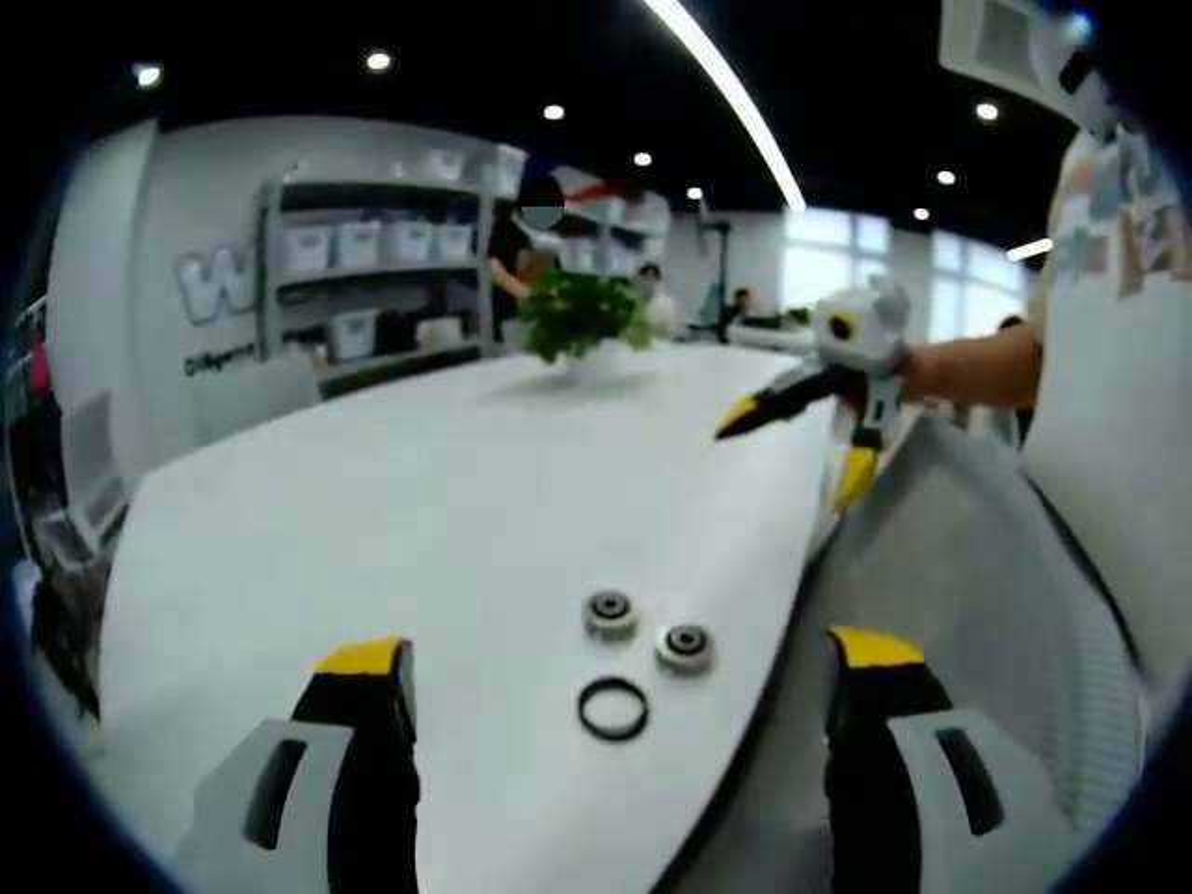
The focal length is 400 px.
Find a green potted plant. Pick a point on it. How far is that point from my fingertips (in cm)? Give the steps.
Where the fingertips would meet: at (621, 641), depth ≈ 11.6 cm
Green potted plant: at (578, 317), depth ≈ 88.8 cm
Ahead = object depth - fingertip depth = 88.8 - 11.6 = 77.2 cm
Right of the fingertips ≈ -7.8 cm
Down from the fingertips ≈ -38.4 cm
Total distance = √(ahead² + right² + down²) = √(77.2² + (-7.8)² + (-38.4)²) = 86.6 cm
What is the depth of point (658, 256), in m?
4.09
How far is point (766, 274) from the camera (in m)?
4.17
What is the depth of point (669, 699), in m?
0.23
